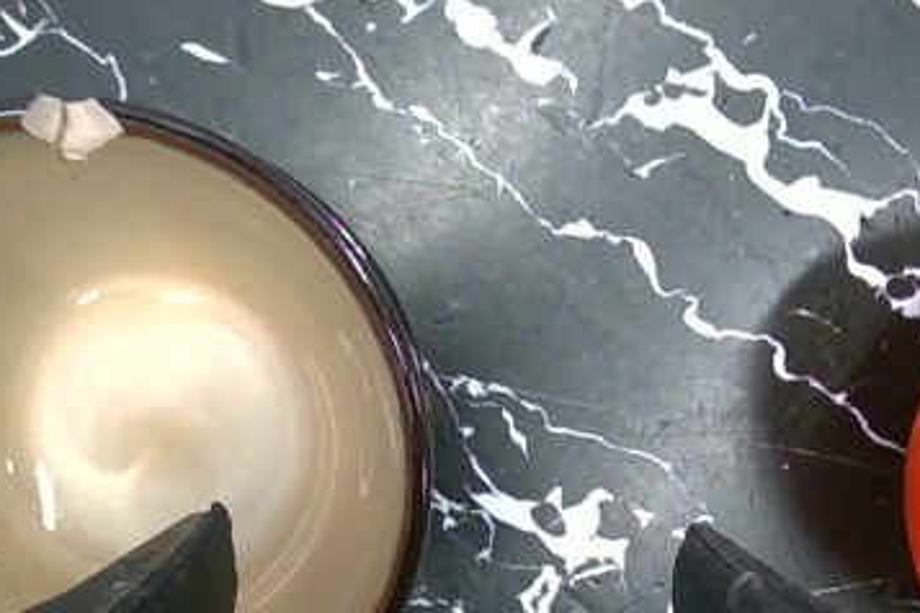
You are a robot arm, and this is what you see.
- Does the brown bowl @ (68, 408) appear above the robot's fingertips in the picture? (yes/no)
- Yes
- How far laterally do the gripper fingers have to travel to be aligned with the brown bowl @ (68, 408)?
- Left by 2.9 inches
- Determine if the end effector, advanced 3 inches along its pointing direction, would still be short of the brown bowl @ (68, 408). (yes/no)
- No
